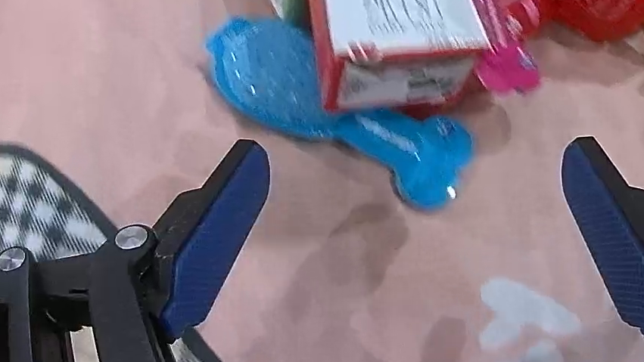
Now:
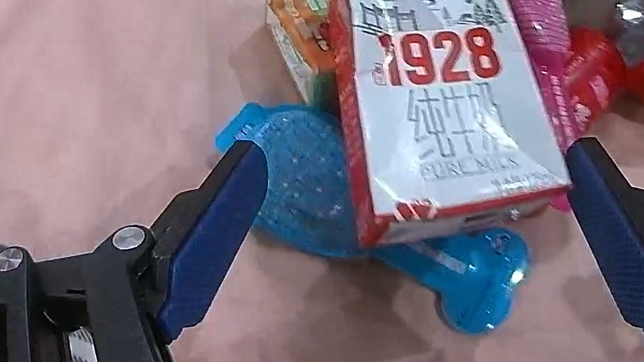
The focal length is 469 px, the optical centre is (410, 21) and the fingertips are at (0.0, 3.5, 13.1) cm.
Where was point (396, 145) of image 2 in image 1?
[351, 11]
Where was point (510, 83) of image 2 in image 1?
out of view
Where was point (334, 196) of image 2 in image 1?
[304, 83]
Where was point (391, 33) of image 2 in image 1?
out of view
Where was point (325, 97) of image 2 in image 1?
[298, 10]
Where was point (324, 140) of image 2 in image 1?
[296, 40]
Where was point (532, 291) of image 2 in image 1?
[479, 177]
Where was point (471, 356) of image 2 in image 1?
[424, 230]
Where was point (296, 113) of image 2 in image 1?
[274, 24]
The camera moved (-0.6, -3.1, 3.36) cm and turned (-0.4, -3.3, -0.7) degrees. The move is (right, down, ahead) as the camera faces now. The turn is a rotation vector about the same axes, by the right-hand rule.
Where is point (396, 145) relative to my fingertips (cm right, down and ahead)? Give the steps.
Same point in image 1: (351, 11)
Lens distortion: small
Corrected for the turn = (351, 11) rotated by (0.4, 3.3, 0.7) degrees = (378, 7)
Parallax in y = 7 - 145 = -138 px
Pixels from centre = 7 - 21 = -14 px
Depth = (focal length × move down - pixels from centre × move ahead) / parallax = (469 × (-3.1) - (-14) × 3.36) / (-138) = (-1453.9 - (-47.04)) / (-138) = -1406.86 / (-138) = 10.2 cm
Right of the camera = (x - centre x) × depth / focal length = (396 - 410) × 10.2 / 469 = -0.3 cm
Down from the camera = (y - centre y) × depth / focal length = (145 - 21) × 10.2 / 469 = 2.7 cm
From the fingertips = (right, down, depth) - fingertips = (-0.3, 2.7, 10.2) - (0.0, 3.5, 13.1) = (-0.3, -0.8, -2.9) cm
Would the fingertips close on that exact spot? maybe
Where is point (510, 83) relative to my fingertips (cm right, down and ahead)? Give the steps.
Same point in image 1: out of view, so can't triangulate
Depth by eye ≈ 11.4 cm
Right of the camera = (x - centre x) × depth / focal length = (510 - 410) × 11.4 / 469 = 2.4 cm
Down from the camera = (y - centre y) × depth / focal length = (83 - 21) × 11.4 / 469 = 1.5 cm
From the fingertips = (right, down, depth) - fingertips = (2.4, 1.5, 11.4) - (0.0, 3.5, 13.1) = (2.4, -2.0, -1.7) cm
Would the fingertips close on that exact spot? no
